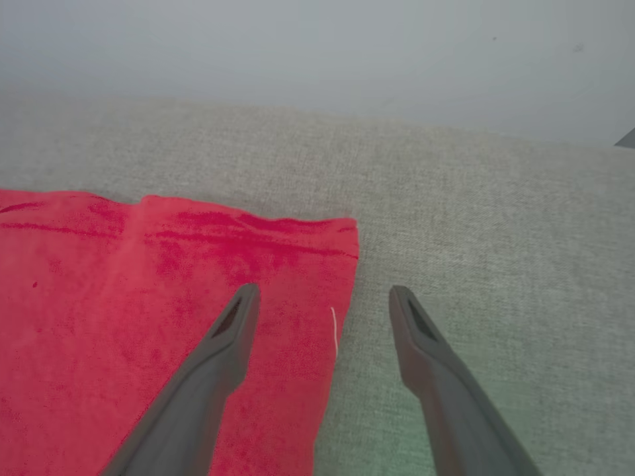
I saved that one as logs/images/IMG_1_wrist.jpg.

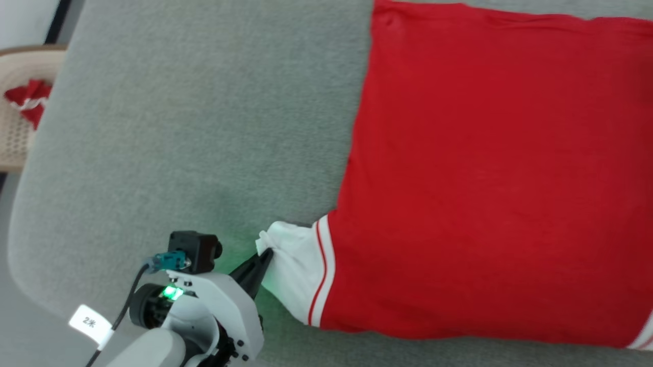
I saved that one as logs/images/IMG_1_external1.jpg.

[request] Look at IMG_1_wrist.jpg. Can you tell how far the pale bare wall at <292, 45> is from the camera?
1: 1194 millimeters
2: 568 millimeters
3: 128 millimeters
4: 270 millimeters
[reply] 4
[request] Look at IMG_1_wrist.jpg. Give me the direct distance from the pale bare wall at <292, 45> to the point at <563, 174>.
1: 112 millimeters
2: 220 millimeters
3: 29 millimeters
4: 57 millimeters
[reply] 2
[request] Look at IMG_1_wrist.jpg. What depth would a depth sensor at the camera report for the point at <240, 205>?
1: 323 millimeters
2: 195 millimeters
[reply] 2
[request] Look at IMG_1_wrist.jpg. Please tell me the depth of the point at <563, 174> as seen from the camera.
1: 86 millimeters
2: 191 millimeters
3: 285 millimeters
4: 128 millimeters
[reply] 2
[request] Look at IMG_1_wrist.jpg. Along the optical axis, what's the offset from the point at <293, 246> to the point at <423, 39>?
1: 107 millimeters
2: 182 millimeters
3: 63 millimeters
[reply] 3
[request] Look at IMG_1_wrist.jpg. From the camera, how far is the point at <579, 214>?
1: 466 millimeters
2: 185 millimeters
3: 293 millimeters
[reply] 2
